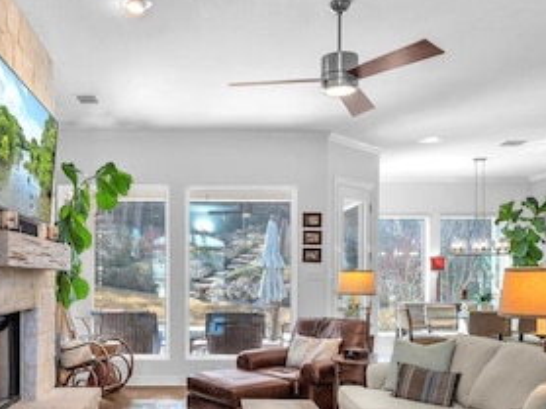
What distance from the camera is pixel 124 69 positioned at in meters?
5.17

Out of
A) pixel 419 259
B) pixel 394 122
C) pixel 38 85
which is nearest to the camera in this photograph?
pixel 38 85

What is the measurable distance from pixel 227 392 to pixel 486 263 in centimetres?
715

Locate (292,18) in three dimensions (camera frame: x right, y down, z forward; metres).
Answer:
(0.10, -1.19, 4.34)

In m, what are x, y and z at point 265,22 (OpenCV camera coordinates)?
(-0.08, -1.19, 4.38)

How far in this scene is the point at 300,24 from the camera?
175 inches

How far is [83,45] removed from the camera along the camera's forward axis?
467 centimetres

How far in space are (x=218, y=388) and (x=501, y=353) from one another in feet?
7.34

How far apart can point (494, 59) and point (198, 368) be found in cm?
432

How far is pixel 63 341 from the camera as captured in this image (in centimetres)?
575

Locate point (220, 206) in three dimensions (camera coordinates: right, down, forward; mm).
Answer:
(-639, 36, 7443)

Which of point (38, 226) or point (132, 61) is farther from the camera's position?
point (132, 61)

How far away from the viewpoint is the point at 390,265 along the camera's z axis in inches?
432

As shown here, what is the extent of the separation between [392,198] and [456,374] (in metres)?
6.89

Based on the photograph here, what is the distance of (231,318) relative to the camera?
7.34 m

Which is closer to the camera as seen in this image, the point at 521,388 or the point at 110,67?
the point at 521,388

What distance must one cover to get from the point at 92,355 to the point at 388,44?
148 inches

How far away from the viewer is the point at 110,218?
7264mm

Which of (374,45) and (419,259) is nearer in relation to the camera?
(374,45)

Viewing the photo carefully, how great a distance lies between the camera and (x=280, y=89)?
18.9 ft

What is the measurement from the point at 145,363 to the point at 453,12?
4793 mm

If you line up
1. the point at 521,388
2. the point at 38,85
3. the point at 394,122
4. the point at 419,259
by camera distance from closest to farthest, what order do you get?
the point at 521,388
the point at 38,85
the point at 394,122
the point at 419,259

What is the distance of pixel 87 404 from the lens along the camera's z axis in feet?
13.7
